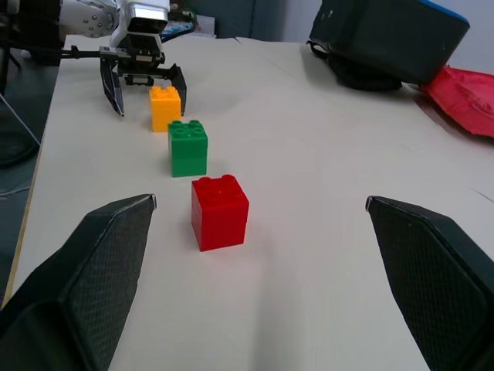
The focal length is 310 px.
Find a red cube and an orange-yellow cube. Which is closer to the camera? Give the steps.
Red cube: pixel (220, 202), depth: about 19.6 cm
Orange-yellow cube: pixel (165, 100), depth: about 31.8 cm
Compare the depths: 19.6 < 31.8
Answer: red cube
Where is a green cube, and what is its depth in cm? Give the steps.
Location: (187, 138)
Endpoints: (187, 124), (189, 175)
Apparent size = sqrt((189 - 187)^2 + (175 - 124)^2) = 51 px
Physical size: about 4.7 cm
Distance from the camera = focal length * physical size / apparent size = 310 * 4.7 / 51 = 28.6 cm
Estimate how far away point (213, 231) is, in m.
0.201
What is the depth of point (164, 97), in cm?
32.1
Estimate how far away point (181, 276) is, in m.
0.190
